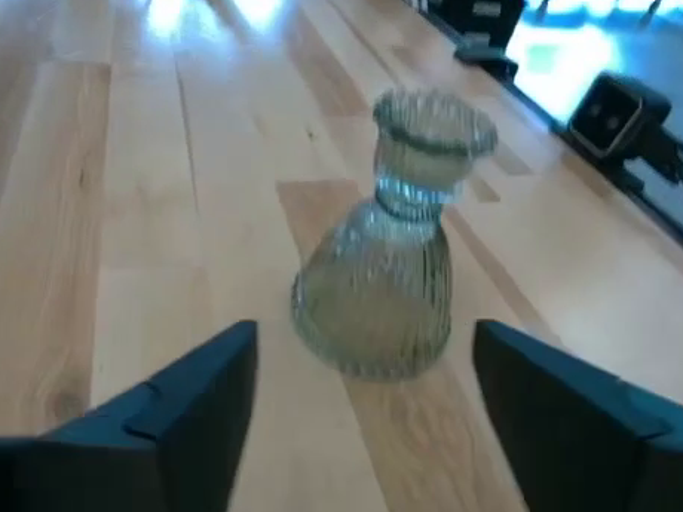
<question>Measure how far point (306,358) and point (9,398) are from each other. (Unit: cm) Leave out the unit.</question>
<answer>10.4</answer>
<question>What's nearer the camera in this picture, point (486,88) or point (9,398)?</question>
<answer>point (9,398)</answer>
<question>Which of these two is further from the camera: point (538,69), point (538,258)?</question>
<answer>point (538,69)</answer>
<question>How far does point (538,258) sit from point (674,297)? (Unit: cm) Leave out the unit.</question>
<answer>7.5</answer>
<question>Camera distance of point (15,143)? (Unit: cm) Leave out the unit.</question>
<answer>25.7</answer>
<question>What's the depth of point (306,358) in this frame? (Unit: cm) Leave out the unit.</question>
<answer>19.1</answer>
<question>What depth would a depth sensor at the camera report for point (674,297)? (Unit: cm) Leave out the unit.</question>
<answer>26.3</answer>
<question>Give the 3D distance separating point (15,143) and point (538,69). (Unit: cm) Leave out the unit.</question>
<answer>332.5</answer>
